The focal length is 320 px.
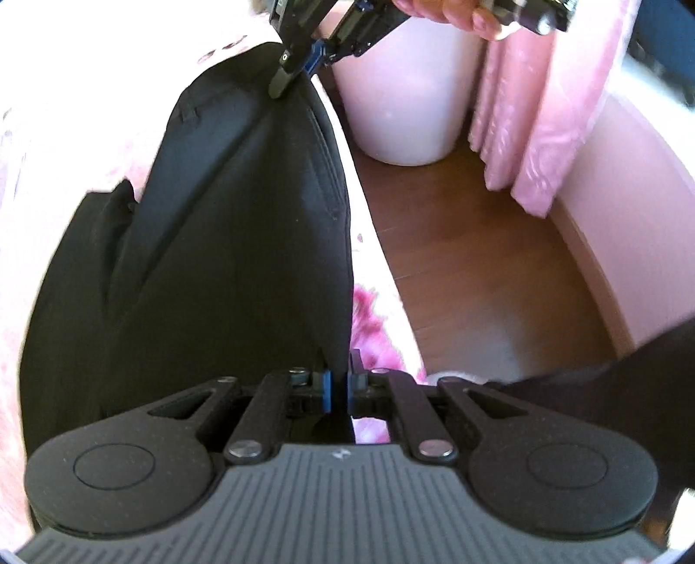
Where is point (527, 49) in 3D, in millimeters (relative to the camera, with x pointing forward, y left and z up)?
(411, -340, 444)

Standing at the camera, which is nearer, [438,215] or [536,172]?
[536,172]

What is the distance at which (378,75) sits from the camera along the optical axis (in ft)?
1.835

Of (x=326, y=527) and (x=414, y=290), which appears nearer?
(x=326, y=527)

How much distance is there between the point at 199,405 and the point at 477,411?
0.078 metres

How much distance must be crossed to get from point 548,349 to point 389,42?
0.786 m

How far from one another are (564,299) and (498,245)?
0.241 m

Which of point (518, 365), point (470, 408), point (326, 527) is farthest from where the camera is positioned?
point (518, 365)

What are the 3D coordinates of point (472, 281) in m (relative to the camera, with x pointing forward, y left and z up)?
(0.778, -0.321, 0.007)

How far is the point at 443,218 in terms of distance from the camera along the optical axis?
0.846 metres

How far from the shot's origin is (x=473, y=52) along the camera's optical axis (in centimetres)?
48.9

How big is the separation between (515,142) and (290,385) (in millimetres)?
735

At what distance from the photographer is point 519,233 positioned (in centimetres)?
80.5

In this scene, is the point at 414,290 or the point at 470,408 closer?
the point at 470,408

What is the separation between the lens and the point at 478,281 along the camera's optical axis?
776mm

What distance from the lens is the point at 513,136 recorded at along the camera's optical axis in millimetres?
588

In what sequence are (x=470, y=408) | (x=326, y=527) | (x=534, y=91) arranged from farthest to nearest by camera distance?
1. (x=534, y=91)
2. (x=470, y=408)
3. (x=326, y=527)

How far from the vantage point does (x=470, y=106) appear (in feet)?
2.317

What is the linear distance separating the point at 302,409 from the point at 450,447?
55 millimetres

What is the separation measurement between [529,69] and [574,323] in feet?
2.078

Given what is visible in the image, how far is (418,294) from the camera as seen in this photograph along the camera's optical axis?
78.4cm

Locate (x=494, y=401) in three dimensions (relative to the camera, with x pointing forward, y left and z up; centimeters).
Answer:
(8.2, -4.3, -3.4)

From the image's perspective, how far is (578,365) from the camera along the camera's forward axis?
65.9 centimetres
